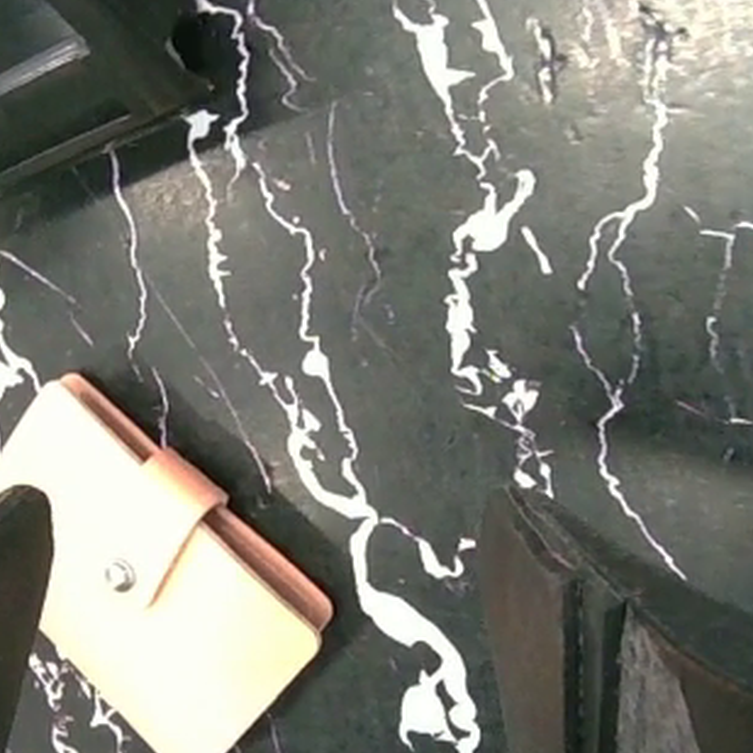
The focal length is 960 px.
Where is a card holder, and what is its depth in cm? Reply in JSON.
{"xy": [176, 608], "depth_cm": 25.8}
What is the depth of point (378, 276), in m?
0.231
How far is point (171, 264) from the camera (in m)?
0.258
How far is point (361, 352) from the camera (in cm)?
23.7
